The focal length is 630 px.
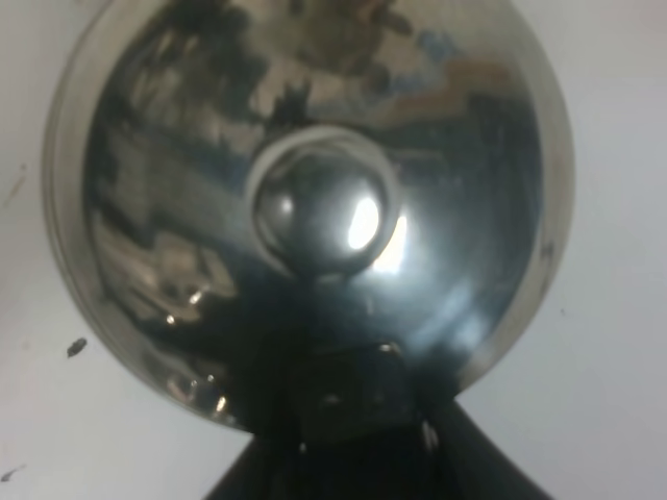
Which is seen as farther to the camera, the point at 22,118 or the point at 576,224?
the point at 576,224

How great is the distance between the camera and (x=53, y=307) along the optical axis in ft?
0.79

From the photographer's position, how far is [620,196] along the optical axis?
36.0cm

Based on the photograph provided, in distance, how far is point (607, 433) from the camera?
0.37m

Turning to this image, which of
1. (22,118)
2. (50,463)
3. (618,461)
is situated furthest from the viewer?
(618,461)

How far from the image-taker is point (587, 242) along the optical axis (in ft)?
1.22

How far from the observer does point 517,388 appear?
0.40 metres

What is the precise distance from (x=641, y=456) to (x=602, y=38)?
9.28 inches

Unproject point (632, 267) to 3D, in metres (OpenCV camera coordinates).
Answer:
(0.165, 0.009, 0.357)

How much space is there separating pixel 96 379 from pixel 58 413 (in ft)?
0.07

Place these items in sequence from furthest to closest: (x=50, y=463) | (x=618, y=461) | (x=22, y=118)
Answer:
(x=618, y=461)
(x=50, y=463)
(x=22, y=118)

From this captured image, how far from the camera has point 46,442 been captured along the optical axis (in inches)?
11.11

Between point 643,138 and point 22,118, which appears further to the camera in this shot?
point 643,138

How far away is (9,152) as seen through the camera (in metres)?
0.19

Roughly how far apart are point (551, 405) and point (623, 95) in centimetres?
18.6

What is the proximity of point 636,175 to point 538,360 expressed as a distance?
0.403 ft

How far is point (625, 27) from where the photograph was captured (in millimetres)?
351

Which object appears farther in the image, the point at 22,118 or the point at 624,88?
the point at 624,88

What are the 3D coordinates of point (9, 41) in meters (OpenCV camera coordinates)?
(-0.087, -0.056, 0.171)

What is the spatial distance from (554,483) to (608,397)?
0.07 m

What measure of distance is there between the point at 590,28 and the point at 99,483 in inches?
14.34

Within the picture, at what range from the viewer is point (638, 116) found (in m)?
0.35

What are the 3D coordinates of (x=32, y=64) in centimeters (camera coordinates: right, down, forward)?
(-8.5, -5.2, 17.9)
